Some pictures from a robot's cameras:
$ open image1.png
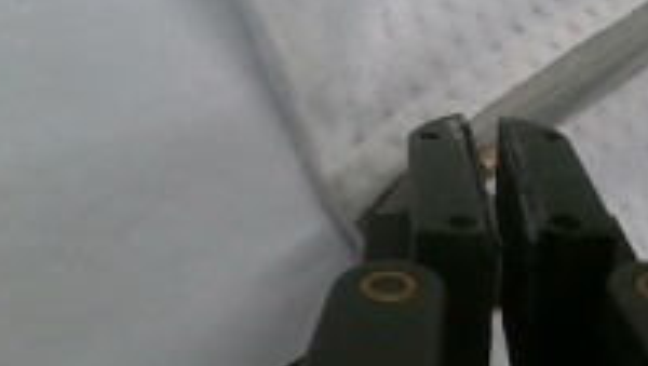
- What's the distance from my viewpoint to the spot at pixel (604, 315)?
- 6.9 centimetres
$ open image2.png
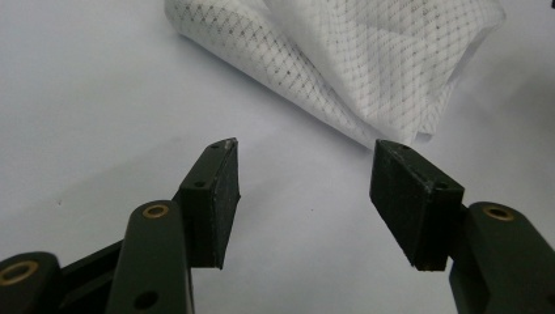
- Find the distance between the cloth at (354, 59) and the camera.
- 17.4 centimetres
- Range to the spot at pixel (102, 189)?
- 12.9 centimetres
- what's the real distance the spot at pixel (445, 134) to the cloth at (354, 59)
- 9.6 centimetres
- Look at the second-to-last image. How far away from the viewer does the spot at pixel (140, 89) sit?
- 12.9 centimetres
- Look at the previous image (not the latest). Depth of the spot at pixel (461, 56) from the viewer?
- 13.4 centimetres
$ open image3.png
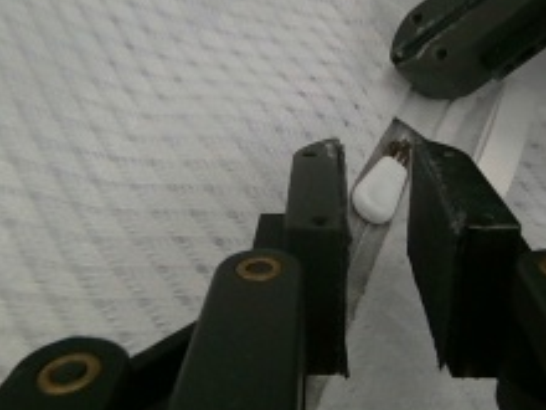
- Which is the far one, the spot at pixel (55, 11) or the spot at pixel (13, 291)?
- The spot at pixel (55, 11)
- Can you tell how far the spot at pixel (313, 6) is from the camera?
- 14.6 centimetres
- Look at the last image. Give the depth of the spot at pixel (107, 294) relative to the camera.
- 11.2 centimetres
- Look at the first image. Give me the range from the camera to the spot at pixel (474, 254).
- 7.8 centimetres
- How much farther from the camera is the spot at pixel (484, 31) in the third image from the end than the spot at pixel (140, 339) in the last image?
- 2.8 centimetres
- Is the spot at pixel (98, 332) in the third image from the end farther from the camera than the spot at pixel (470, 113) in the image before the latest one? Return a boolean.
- False
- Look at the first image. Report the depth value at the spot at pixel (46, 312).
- 12.1 centimetres
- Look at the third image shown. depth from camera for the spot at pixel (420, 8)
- 12.9 centimetres
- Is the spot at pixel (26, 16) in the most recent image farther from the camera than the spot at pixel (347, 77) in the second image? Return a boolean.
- False
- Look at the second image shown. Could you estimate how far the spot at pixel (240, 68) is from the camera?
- 17.6 centimetres
